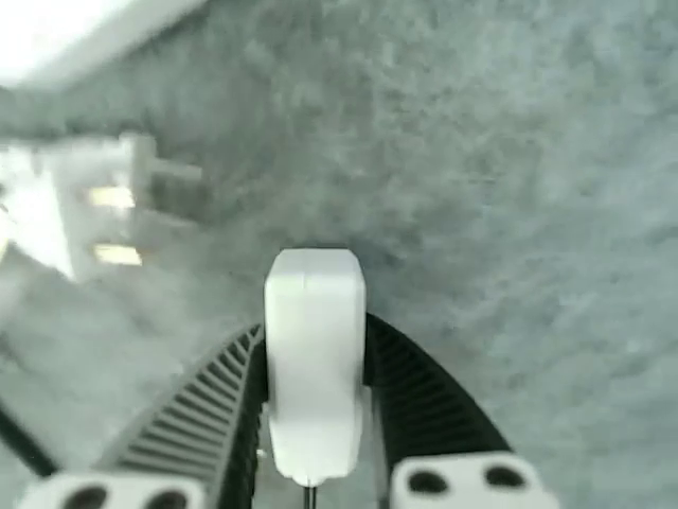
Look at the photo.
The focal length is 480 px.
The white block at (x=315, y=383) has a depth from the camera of 0.108 m.
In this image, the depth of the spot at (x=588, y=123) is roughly 0.116 m.
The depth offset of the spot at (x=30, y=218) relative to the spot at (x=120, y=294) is -0.027 m.
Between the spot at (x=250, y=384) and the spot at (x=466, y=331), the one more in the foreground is the spot at (x=250, y=384).
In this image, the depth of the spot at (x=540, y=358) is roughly 0.131 m.
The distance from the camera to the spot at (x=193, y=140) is 0.118 m.
